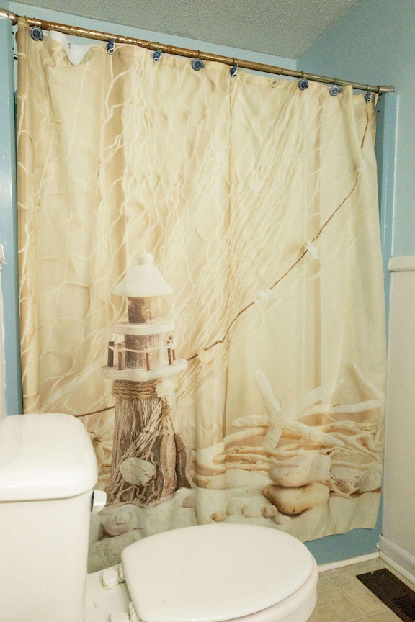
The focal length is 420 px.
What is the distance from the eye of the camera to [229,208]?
1396 millimetres

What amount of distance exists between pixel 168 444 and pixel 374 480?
84 cm

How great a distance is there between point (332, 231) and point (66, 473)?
3.99 feet

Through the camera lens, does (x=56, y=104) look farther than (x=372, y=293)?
No

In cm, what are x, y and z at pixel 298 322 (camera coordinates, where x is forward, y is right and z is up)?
(151, 33, -4)

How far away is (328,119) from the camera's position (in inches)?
58.8

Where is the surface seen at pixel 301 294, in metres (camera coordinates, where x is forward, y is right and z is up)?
(1.50, 0.34, 0.06)

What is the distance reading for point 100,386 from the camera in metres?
1.31

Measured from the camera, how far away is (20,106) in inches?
46.7

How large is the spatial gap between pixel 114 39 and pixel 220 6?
2.09 feet

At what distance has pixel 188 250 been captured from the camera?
4.50 feet

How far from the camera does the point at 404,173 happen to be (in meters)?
1.54

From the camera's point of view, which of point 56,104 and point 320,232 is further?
point 320,232

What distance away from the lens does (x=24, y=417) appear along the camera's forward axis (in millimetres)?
924

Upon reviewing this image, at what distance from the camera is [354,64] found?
1719 millimetres

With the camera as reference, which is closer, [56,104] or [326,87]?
[56,104]

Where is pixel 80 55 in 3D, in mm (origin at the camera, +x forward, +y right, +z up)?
(1261, -375, 753)

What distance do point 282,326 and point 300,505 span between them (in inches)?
26.3

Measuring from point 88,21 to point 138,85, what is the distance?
75cm

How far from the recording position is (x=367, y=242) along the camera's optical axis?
1.54 m

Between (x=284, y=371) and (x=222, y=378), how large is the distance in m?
0.25
